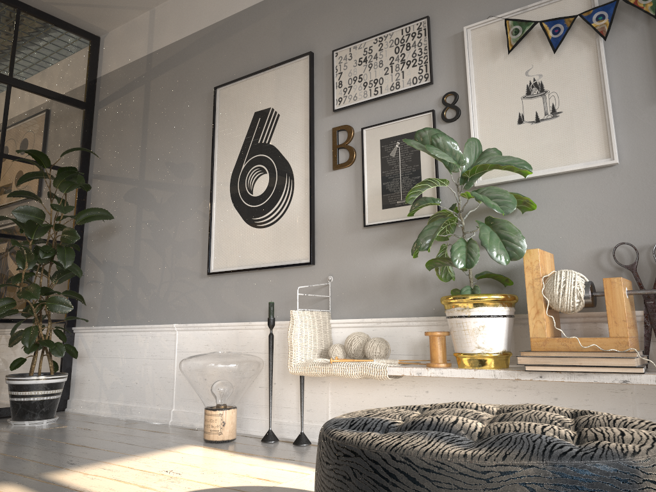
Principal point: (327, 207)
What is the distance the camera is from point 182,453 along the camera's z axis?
102 inches

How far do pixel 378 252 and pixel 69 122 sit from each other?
297 cm

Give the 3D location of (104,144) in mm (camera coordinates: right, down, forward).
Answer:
(-1767, -496, 4474)

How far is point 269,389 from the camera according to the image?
114 inches

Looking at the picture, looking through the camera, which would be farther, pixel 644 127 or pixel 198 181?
pixel 198 181

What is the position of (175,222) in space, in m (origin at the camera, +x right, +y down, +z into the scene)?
(-1.02, 0.10, 3.79)

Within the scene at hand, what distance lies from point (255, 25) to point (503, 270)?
2245mm

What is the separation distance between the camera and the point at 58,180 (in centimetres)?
376

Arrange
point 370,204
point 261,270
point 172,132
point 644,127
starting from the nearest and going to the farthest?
1. point 644,127
2. point 370,204
3. point 261,270
4. point 172,132

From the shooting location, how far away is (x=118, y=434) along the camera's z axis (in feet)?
10.2

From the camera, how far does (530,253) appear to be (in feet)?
6.92

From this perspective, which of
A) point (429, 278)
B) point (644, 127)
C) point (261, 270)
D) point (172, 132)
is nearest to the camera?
point (644, 127)

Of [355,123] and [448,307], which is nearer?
[448,307]

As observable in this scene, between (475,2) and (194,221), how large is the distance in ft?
6.99

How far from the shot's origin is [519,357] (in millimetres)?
2028

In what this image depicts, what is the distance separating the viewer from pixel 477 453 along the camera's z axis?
89cm

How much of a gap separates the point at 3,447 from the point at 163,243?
1.48m

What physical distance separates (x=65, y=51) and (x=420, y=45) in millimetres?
3095

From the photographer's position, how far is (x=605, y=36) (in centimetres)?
229

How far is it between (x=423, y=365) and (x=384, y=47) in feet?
5.32

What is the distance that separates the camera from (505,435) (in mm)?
964

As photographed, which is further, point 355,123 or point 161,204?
point 161,204

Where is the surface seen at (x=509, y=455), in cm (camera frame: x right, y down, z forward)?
(28, 38, 87)
